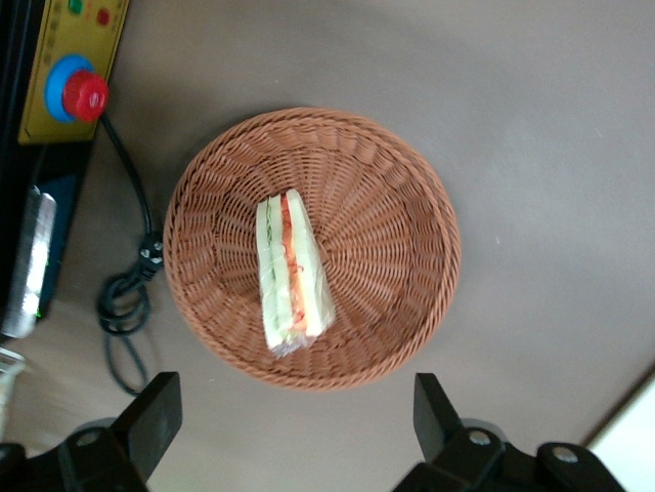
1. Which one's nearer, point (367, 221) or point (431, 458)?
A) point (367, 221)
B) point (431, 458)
B)
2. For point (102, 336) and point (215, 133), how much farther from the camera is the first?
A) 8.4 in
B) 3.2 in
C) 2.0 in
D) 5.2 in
B)
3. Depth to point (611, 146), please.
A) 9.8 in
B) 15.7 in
B)
